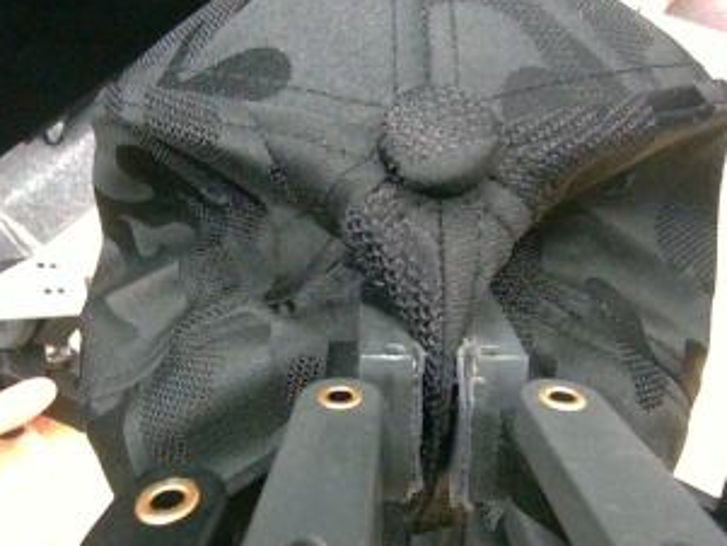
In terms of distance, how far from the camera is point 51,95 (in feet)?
4.666

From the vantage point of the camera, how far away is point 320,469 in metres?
0.061

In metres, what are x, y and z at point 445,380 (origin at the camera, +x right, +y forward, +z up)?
(0.014, 0.087, -0.018)

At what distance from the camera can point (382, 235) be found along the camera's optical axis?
0.088 metres

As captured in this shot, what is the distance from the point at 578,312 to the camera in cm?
11.7

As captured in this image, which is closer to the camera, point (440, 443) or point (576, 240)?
point (440, 443)

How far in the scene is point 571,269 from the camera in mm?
120

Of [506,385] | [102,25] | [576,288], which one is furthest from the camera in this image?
[102,25]

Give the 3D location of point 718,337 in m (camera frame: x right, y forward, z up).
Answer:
(0.255, 0.369, -0.046)

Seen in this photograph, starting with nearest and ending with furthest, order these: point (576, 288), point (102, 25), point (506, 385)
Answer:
point (506, 385)
point (576, 288)
point (102, 25)

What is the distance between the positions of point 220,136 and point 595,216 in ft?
0.271

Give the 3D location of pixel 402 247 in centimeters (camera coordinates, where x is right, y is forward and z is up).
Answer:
(0.7, 8.8, 0.4)

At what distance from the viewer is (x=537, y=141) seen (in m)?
0.092

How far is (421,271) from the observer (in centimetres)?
8.8

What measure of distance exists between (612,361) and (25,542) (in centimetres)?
42.3

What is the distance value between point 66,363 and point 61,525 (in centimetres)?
12.1

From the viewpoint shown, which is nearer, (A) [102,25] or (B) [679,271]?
(B) [679,271]

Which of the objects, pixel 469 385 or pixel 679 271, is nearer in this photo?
pixel 469 385

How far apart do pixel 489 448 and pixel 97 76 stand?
1.723 m

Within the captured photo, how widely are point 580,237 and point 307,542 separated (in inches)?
3.73

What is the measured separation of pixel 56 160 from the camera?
151.5cm

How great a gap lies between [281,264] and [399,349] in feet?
0.121

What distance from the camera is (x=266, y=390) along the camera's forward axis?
0.095m
